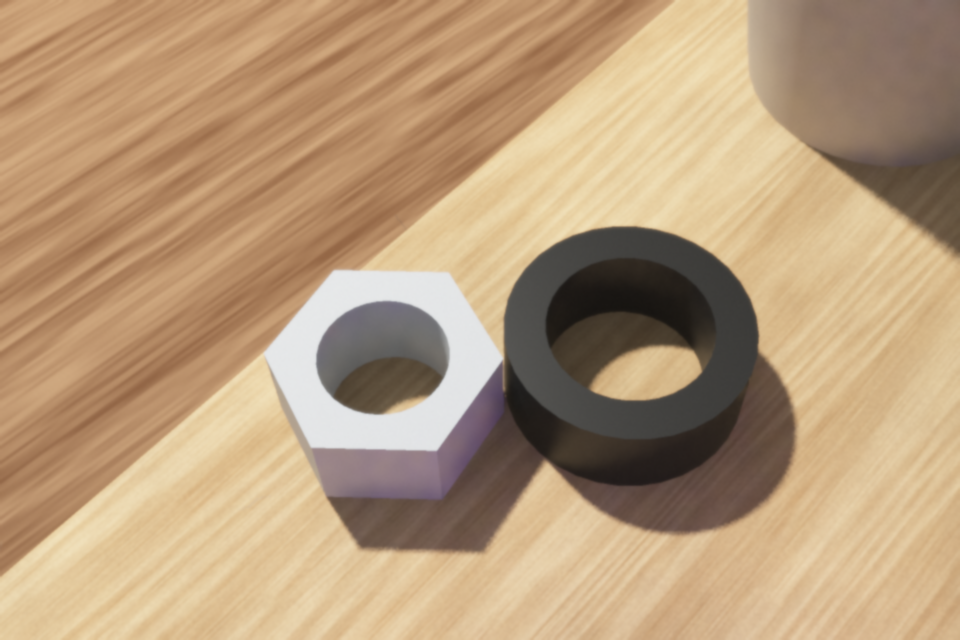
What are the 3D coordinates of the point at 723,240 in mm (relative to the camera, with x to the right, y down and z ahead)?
(53, -17, 264)

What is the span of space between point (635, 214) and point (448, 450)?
0.078m

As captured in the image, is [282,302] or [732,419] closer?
[732,419]

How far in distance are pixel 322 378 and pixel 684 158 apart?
0.100 m

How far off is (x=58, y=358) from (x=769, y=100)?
16.6cm

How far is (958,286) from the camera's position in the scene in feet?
0.839

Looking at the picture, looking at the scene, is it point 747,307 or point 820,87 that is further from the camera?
point 820,87

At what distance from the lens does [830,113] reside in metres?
0.264

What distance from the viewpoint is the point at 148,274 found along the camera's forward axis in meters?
0.263

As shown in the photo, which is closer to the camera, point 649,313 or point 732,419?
point 732,419

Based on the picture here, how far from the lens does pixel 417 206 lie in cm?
27.2

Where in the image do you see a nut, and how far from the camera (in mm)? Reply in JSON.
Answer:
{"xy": [366, 334], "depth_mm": 241}

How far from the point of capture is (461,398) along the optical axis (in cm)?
22.0

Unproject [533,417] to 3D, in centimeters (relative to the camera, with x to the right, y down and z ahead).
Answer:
(1.0, 1.8, 22.8)

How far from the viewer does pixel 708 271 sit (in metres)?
0.236

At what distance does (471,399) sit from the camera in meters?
0.220

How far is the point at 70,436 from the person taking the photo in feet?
0.793

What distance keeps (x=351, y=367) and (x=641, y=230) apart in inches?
2.53
